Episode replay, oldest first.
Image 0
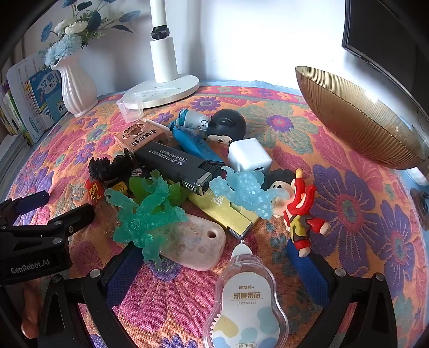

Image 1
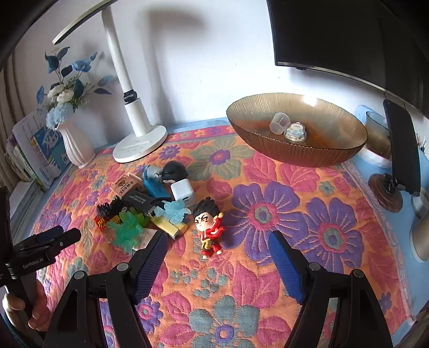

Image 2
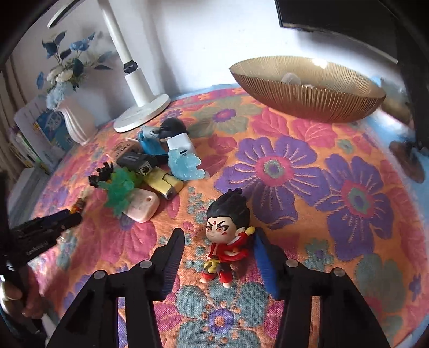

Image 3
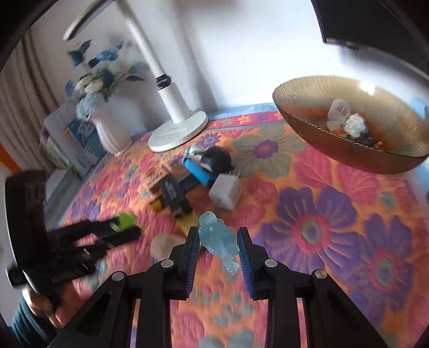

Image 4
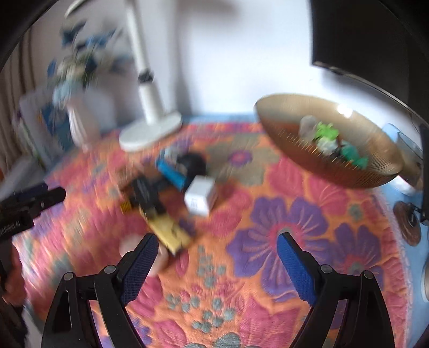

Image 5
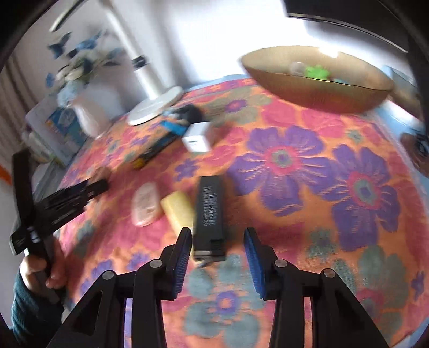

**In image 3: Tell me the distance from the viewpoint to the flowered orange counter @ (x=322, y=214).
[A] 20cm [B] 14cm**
[B] 14cm

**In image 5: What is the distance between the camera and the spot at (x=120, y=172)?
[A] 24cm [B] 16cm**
[A] 24cm

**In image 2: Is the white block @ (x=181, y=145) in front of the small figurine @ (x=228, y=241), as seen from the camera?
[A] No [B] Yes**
[A] No

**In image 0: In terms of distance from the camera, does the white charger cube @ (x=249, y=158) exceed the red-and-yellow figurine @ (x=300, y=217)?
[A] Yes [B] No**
[A] Yes

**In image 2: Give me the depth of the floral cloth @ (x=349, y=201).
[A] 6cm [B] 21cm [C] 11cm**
[C] 11cm

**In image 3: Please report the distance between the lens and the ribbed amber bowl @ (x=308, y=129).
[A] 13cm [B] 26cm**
[A] 13cm

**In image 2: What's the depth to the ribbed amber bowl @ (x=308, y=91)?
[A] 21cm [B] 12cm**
[B] 12cm

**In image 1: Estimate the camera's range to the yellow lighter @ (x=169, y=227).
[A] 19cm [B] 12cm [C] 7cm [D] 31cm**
[A] 19cm

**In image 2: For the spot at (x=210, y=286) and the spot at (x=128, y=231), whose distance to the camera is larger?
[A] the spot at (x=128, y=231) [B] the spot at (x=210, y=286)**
[A] the spot at (x=128, y=231)

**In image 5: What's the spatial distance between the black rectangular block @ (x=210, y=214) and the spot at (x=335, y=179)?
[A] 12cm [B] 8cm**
[A] 12cm

